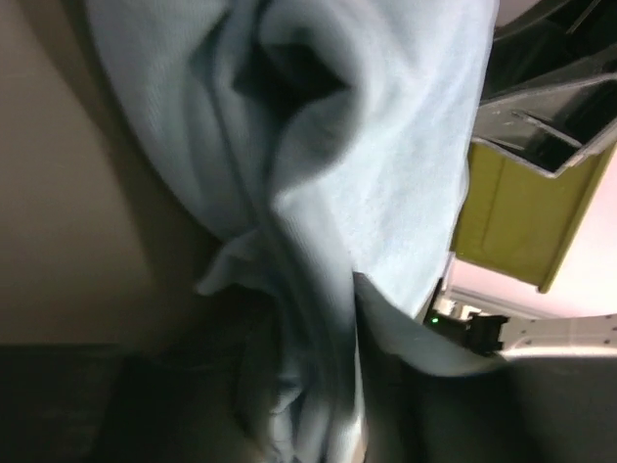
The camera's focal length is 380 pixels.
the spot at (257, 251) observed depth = 10.6 cm
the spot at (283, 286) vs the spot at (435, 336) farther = the spot at (283, 286)
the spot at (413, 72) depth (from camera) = 12.4 cm
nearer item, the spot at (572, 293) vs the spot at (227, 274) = the spot at (227, 274)
